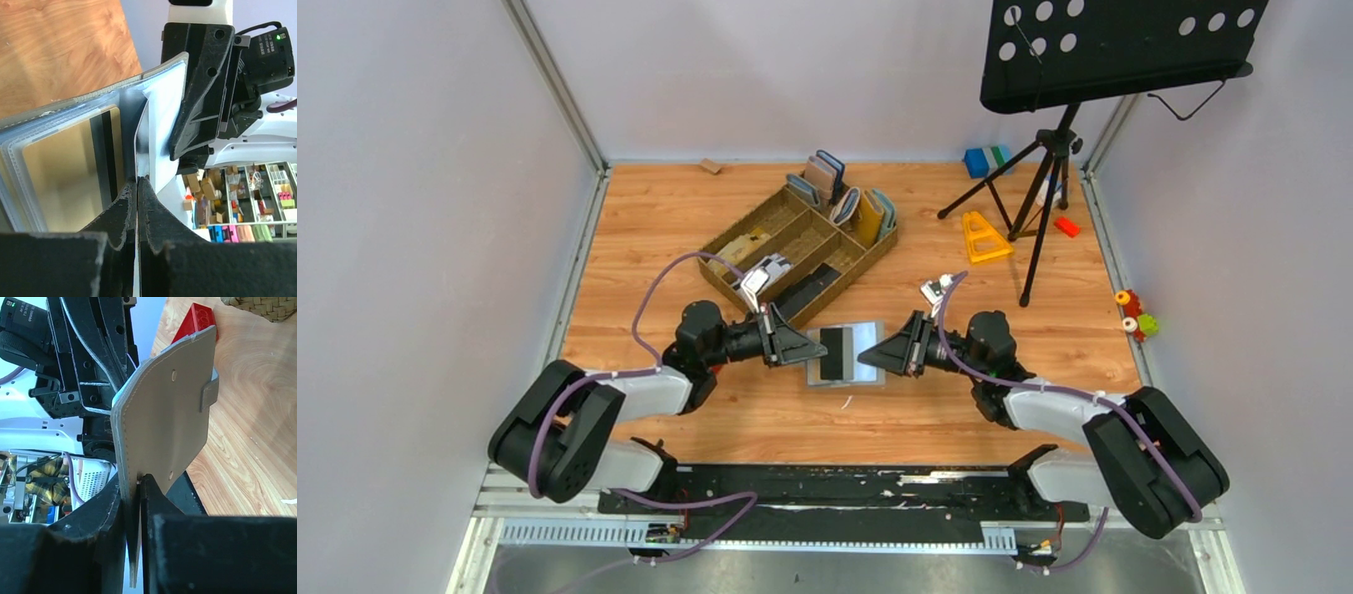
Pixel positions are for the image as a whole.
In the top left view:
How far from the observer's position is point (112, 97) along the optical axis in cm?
13.9

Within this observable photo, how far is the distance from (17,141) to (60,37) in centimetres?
30.0

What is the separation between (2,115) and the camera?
0.243 metres

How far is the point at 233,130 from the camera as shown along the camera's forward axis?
380mm

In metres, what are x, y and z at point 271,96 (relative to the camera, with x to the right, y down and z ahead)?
(0.180, -0.075, 0.395)

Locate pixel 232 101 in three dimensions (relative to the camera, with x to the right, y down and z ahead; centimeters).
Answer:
(10.9, -6.1, 34.9)

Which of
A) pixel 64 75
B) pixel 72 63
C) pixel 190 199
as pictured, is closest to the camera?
pixel 64 75

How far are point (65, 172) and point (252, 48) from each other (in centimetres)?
26.2

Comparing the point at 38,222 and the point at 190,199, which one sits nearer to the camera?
the point at 38,222

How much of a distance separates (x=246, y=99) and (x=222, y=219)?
435.1 cm

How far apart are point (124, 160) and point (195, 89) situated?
0.097 m

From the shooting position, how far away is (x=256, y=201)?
4.526m

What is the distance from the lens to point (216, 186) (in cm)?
482.7

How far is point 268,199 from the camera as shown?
4.566 meters

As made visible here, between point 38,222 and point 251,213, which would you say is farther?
point 251,213

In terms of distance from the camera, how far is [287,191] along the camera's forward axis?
15.098 feet

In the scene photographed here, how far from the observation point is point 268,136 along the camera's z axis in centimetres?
47.1
